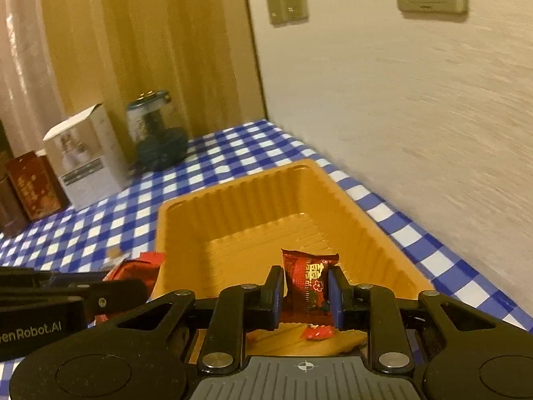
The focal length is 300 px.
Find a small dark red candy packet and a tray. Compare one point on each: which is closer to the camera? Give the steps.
Small dark red candy packet: at (307, 272), depth ~ 14.3 cm
Tray: at (222, 236), depth ~ 39.8 cm
Comparison: 14.3 < 39.8
Closer: small dark red candy packet
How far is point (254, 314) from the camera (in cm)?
9.0
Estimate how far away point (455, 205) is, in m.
0.295
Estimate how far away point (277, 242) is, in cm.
37.9
